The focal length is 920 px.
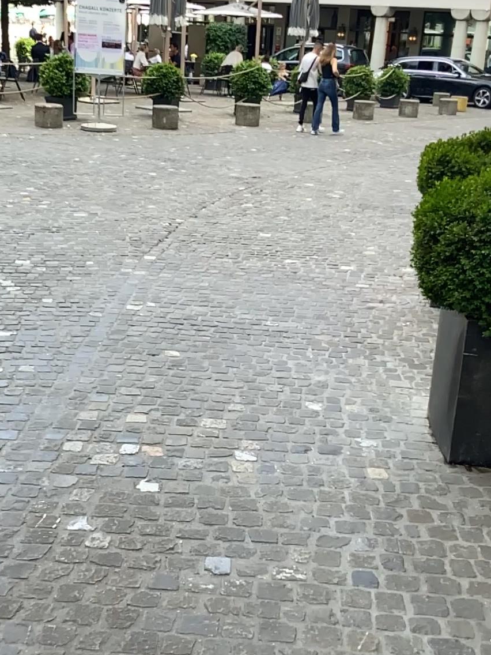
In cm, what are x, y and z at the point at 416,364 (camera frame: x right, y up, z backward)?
(89, -19, -482)

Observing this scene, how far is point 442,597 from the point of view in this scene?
8.83 feet

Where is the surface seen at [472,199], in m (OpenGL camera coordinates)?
(0.85, 0.48, -3.52)

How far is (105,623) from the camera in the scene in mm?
2481

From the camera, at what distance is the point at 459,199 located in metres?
3.57

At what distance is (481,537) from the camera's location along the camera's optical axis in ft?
10.1

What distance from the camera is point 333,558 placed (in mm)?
2890

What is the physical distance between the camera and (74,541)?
9.57ft

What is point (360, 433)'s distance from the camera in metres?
3.92

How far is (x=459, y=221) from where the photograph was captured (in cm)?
353

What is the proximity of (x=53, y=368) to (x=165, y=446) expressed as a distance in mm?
1093

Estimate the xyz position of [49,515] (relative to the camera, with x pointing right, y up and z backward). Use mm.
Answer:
(-663, -635, -3078)

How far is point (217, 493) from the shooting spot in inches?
130
